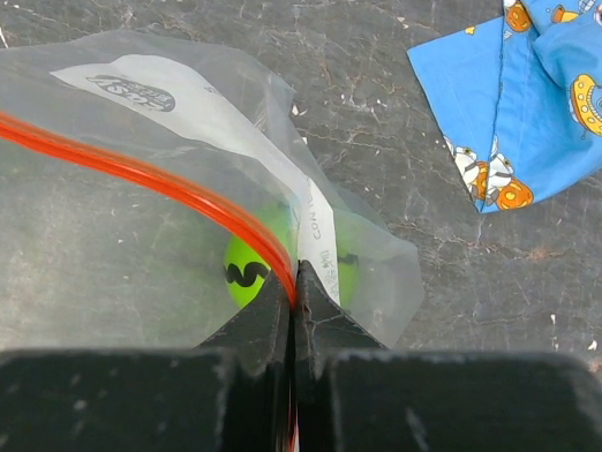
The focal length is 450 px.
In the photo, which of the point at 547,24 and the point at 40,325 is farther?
the point at 547,24

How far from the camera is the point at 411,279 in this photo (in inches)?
14.37

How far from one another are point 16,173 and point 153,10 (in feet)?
0.510

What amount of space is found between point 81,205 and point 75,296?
6.3 cm

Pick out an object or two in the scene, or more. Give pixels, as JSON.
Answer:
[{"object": "dark zigzag", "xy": [243, 271]}]

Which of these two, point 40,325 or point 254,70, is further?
point 254,70

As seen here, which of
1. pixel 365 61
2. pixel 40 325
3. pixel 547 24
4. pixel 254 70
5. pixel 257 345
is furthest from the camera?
pixel 547 24

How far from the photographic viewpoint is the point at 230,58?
0.345 m

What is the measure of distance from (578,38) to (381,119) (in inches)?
7.27

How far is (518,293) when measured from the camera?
0.387 meters

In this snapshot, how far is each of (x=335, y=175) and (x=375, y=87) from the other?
3.33 inches

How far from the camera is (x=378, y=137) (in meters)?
0.368

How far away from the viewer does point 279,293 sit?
0.112m

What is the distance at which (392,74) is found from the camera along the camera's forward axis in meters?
0.376

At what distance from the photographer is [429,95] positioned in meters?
0.381

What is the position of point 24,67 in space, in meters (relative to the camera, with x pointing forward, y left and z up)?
(0.315, 0.198, 0.113)

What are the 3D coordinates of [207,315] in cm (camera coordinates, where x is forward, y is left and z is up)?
(32.7, 6.8, -6.5)

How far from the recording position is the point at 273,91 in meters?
0.351
